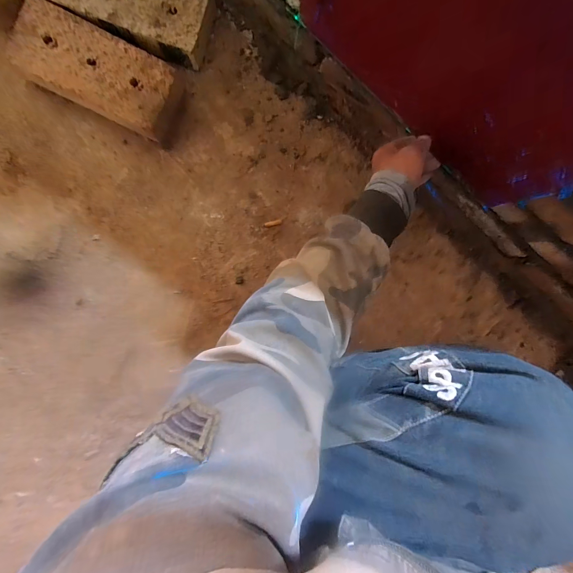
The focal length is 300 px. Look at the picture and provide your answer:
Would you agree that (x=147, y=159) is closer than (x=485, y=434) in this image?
No

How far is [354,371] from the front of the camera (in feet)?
0.981

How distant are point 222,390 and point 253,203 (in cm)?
39.7

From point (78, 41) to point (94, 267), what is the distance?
1.147ft

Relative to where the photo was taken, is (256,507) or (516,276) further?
(516,276)

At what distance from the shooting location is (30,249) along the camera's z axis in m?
0.518

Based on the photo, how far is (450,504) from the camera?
0.667 ft

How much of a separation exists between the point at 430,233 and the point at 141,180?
53.7cm

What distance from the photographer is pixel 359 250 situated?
0.329 m

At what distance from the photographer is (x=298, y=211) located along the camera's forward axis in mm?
542

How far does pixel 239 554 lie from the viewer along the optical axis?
5.00 inches

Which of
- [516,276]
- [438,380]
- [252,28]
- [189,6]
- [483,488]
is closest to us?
[483,488]

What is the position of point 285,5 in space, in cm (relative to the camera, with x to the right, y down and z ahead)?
(-0.1, -40.4, 41.4)

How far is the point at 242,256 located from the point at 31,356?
40.8cm

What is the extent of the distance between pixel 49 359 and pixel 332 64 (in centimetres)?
69.1

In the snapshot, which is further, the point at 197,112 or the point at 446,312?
the point at 446,312

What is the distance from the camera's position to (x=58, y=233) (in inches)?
20.58

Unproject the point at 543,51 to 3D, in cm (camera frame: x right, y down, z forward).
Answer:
(26.2, -24.1, 29.3)

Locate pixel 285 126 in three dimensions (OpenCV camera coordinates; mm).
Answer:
(-1, -288, 527)

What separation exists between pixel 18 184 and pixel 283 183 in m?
0.452

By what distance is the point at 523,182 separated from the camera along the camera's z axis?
1.232ft

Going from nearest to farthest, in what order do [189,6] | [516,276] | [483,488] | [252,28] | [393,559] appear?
[393,559] → [483,488] → [189,6] → [252,28] → [516,276]

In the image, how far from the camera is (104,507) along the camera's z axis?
141 mm
